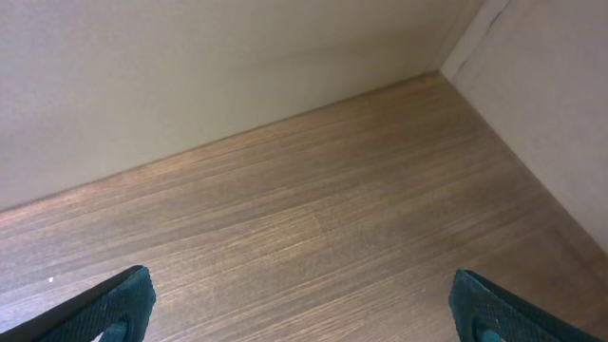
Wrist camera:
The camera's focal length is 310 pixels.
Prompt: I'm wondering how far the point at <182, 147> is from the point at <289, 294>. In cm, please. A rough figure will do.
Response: Estimated: 23 cm.

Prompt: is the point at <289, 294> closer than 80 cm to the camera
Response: yes

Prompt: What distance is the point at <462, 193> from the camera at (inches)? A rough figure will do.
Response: That's 17 in.

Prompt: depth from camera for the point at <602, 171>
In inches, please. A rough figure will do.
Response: Looks like 14 in.

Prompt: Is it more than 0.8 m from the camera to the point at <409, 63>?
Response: no

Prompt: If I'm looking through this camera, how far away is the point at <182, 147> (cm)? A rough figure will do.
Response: Roughly 41 cm.

